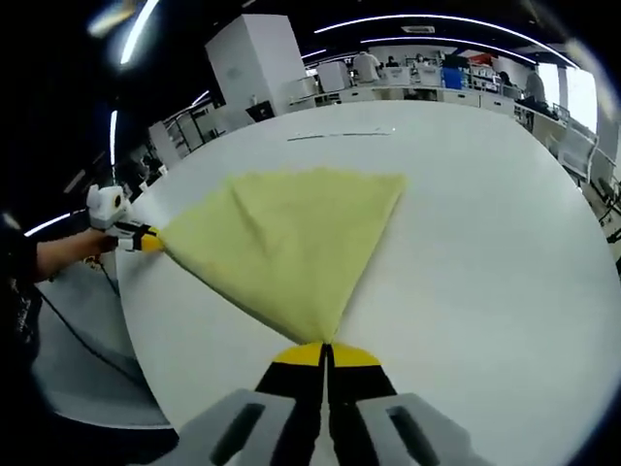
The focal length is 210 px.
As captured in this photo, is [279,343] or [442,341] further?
[279,343]

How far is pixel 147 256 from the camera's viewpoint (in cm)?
30.0

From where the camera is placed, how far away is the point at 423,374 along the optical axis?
0.307ft

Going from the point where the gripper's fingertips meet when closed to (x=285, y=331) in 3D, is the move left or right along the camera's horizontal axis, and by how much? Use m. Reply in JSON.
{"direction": "left", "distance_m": 0.036}

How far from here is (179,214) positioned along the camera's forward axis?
38.2 cm

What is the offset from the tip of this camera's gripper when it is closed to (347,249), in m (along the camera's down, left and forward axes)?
(-0.054, -0.011, 0.040)

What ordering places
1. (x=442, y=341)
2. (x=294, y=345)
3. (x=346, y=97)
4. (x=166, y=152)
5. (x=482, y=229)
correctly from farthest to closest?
(x=166, y=152) > (x=346, y=97) > (x=482, y=229) > (x=294, y=345) > (x=442, y=341)

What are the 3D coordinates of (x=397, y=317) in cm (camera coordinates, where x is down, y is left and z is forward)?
(4.8, -5.1, 12.5)

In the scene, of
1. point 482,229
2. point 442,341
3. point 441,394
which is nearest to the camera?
point 441,394

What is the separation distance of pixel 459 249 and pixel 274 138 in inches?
26.03

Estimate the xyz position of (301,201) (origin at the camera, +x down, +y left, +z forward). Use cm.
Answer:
(-5.4, 2.4, 23.9)

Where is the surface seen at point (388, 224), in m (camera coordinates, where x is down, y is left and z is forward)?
(-0.021, -0.064, 0.187)

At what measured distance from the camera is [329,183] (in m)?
0.252

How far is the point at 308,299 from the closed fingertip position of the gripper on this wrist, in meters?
0.031

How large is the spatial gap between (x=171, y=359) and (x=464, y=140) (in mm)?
574

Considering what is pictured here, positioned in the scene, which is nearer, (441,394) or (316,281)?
(441,394)

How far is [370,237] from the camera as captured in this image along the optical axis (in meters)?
0.171

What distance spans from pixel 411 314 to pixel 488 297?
0.064 meters

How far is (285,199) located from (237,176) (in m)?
0.240

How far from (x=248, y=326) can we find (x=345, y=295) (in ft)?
0.269

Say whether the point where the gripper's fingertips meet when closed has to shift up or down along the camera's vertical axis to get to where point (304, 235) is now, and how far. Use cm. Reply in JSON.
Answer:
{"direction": "up", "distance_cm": 6.6}

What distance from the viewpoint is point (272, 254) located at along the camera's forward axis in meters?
0.185

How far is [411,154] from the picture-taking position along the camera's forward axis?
286mm

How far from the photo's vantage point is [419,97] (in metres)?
3.370

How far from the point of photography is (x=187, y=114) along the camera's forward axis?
429.9cm

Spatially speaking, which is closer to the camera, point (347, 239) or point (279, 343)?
point (279, 343)

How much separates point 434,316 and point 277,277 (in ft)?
0.406
